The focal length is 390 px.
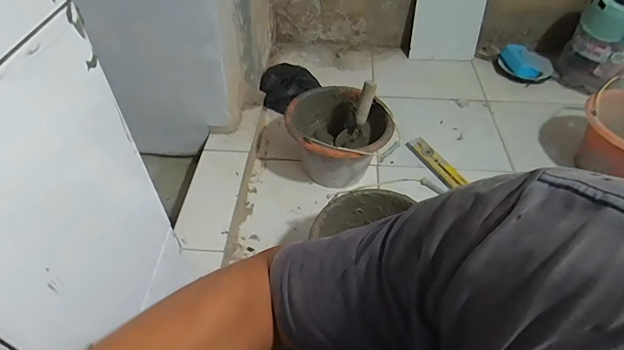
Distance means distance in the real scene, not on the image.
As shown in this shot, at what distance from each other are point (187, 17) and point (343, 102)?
485 millimetres

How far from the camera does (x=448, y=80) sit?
1490 mm

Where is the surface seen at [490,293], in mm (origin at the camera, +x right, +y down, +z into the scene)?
(90, 60, 199)

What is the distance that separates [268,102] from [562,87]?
1.155m

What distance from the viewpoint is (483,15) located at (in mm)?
1377

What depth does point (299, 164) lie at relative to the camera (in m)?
1.171

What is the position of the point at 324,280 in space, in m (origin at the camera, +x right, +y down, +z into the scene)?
(0.009, 0.077, 0.286)

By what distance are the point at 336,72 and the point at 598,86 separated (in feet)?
3.397

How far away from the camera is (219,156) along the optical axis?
1.185 metres

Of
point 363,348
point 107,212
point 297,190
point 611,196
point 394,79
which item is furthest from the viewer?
point 394,79

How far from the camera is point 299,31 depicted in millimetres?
1594

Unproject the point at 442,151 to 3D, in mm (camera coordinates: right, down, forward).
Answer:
(441, -81, 1307)

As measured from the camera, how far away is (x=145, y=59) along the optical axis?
108.4 cm

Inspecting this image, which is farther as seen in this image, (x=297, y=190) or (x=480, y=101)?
(x=480, y=101)

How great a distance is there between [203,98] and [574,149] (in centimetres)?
118.3

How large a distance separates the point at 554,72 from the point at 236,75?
122.9 cm

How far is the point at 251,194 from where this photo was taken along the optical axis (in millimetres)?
1106

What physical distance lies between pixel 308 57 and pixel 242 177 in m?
0.671

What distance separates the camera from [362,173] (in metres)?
1.071

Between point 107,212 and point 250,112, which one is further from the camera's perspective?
point 250,112

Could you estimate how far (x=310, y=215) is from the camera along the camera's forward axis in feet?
3.459

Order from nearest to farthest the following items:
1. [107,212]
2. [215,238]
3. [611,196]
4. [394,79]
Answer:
1. [611,196]
2. [107,212]
3. [215,238]
4. [394,79]
